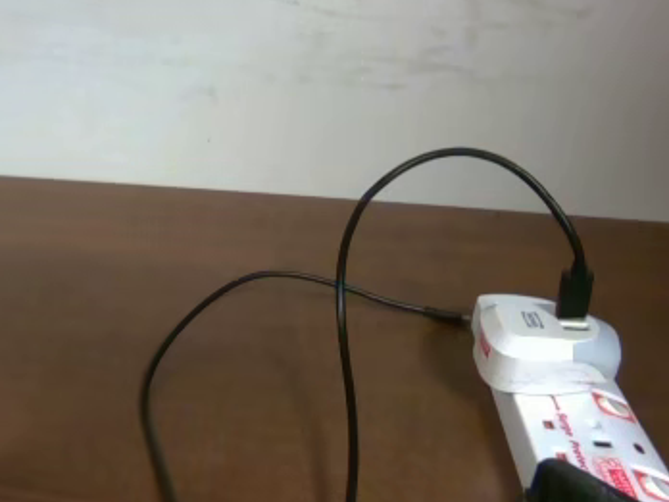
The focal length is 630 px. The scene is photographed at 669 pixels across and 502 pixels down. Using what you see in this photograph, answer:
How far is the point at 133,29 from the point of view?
54.5cm

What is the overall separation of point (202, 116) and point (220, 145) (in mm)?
32

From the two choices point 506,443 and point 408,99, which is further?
point 408,99

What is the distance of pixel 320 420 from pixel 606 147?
0.408 meters

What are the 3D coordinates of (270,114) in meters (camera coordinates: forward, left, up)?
(0.587, 0.062, 0.128)

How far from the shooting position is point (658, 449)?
36.9 cm

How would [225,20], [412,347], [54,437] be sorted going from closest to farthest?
[54,437] → [412,347] → [225,20]

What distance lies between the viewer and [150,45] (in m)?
0.552

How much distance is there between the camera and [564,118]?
23.56 inches

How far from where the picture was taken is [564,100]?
591 millimetres

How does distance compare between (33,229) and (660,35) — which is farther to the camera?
(660,35)

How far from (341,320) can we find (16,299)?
234 millimetres

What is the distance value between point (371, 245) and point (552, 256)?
0.151 metres

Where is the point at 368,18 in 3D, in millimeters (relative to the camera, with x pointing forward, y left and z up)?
(552, -27, 201)

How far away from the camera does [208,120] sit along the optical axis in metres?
0.587

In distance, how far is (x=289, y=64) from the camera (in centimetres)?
56.6

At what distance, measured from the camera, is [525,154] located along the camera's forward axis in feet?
2.015

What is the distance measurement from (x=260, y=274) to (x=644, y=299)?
0.293 m

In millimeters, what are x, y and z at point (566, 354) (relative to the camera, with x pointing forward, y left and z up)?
(351, -120, -55)

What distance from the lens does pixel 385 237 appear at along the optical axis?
0.565 m

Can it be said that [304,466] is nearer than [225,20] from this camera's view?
Yes

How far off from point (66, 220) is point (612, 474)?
451mm

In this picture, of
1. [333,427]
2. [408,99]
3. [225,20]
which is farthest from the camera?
[408,99]
